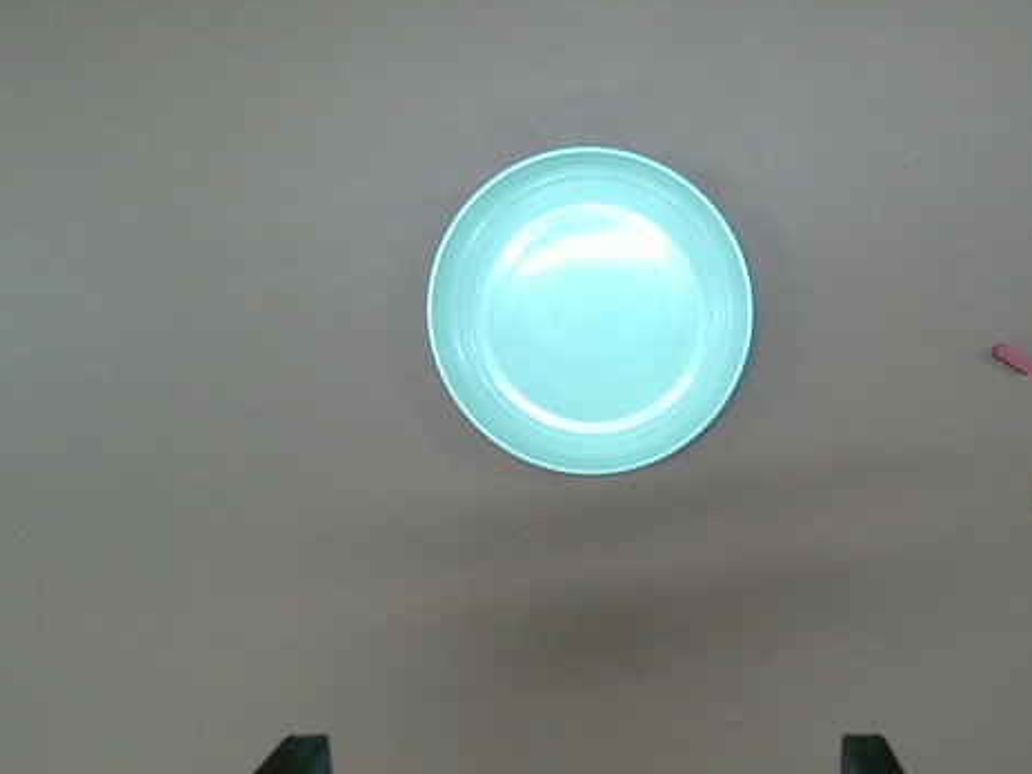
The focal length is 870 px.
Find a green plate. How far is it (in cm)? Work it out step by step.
Position in the image: (588, 314)
Edge pixels: (428, 311), (755, 311)
Apparent size = 755 - 428 = 327 px
True size ≈ 19.9 cm
Distance = focal length × true size / apparent size = 870 × 19.9 / 327 = 52.9 cm
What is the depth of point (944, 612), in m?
0.577
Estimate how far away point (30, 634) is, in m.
0.572
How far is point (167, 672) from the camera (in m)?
0.577
